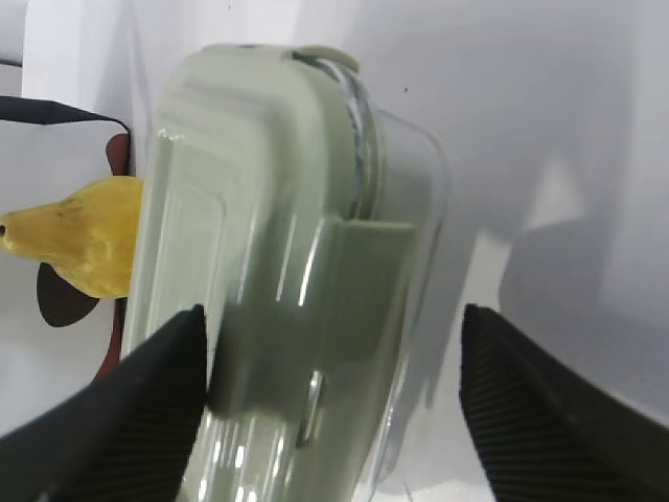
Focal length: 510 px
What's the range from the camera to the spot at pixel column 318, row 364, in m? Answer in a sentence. The spot at pixel column 318, row 364 sits about 0.107m away.
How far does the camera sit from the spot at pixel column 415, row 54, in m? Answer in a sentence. The depth is 0.163m.
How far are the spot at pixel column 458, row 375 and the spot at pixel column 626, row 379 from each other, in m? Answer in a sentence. It comes to 0.046m.
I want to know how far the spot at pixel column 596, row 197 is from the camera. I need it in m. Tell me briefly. 0.118m, roughly.
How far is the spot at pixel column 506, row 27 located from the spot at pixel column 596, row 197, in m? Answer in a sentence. That's roughly 0.053m.
